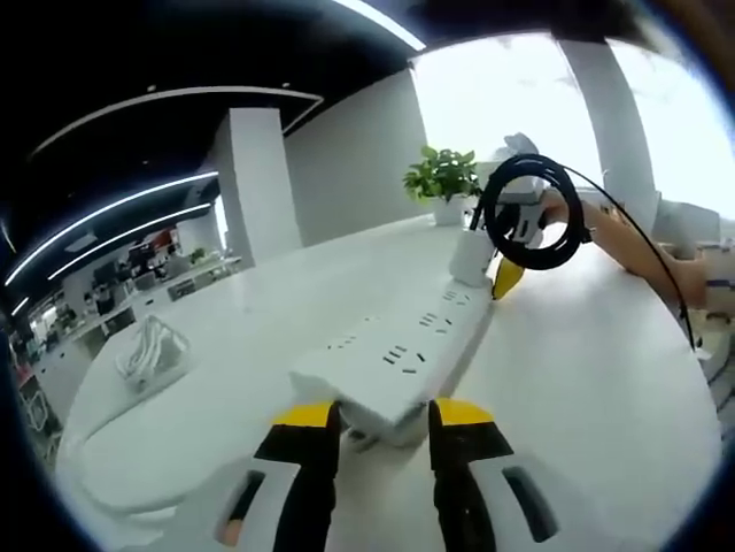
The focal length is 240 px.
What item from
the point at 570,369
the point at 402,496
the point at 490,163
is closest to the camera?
the point at 402,496

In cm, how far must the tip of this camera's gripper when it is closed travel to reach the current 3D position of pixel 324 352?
3.2

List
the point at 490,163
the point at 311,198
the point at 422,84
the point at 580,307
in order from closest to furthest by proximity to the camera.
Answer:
the point at 580,307
the point at 490,163
the point at 422,84
the point at 311,198

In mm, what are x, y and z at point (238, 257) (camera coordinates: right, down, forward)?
(-1518, -340, 2312)

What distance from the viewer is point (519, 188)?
0.239 meters

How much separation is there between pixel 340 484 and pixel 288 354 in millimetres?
148

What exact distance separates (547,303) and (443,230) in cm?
66.0

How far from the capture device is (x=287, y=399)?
15.3cm

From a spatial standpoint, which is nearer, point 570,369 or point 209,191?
point 570,369

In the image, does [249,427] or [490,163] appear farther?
[490,163]

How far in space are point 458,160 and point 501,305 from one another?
2.871 ft

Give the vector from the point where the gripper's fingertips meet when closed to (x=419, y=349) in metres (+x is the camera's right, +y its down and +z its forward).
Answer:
(0.026, -0.016, 0.011)

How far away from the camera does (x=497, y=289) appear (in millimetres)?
242

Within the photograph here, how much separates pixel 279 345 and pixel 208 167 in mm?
3646

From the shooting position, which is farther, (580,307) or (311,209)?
(311,209)

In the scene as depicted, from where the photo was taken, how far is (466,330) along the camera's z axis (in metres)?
0.167

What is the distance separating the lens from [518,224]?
0.259m

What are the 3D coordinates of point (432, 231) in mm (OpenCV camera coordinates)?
(194, -204, 846)

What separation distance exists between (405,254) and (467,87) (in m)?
2.273

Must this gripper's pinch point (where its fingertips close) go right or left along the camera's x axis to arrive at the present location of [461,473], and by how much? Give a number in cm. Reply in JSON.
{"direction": "right", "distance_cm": 2.7}

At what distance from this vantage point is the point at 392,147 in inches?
91.19

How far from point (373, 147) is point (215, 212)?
3579 millimetres

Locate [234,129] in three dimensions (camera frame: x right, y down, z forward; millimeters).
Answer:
(-1591, -1760, 1914)

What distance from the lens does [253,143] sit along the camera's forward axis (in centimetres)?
212.3

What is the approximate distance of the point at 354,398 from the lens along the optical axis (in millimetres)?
102

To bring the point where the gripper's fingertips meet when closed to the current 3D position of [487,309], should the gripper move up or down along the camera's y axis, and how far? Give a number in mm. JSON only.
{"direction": "up", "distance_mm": 29}

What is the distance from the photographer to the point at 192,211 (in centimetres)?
365.1
